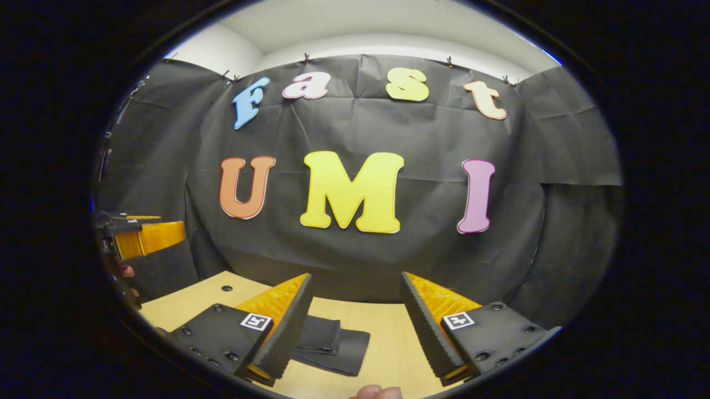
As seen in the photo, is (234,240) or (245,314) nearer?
(245,314)

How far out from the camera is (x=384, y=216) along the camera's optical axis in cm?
58.7

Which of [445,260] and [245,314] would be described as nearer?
[245,314]

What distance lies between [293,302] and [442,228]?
0.583 m

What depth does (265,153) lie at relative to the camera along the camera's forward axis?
63.5 centimetres

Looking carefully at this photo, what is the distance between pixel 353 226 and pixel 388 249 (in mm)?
150

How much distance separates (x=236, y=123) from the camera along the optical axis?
24.80 inches

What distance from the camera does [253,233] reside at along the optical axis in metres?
0.632

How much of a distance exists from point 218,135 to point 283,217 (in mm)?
580

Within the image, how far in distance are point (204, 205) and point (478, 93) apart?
141.9 centimetres

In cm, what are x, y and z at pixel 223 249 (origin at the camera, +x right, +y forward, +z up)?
(-62.3, 64.2, -24.1)

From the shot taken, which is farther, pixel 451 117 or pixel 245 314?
pixel 451 117

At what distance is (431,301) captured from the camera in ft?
0.293

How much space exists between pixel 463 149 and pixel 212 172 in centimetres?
105.0

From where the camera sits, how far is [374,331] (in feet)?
1.455

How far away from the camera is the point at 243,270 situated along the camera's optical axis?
664 mm

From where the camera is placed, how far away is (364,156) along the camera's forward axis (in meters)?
0.599

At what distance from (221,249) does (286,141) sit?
2.121ft

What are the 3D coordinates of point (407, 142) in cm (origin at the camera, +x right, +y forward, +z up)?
(18.8, 58.9, 25.6)

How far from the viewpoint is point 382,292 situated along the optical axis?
0.607 metres

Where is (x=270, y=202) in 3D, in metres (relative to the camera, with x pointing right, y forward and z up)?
(-0.328, 0.632, 0.009)
